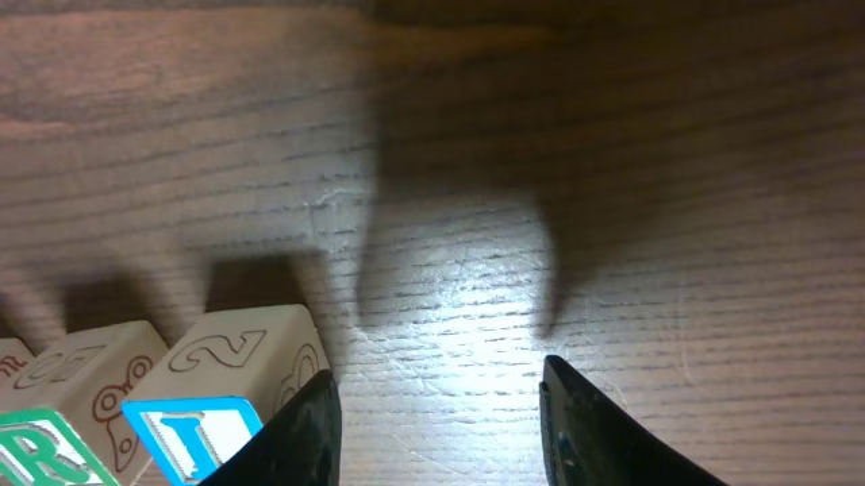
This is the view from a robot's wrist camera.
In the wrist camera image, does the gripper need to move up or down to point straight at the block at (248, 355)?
Up
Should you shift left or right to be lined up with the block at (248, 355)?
Left
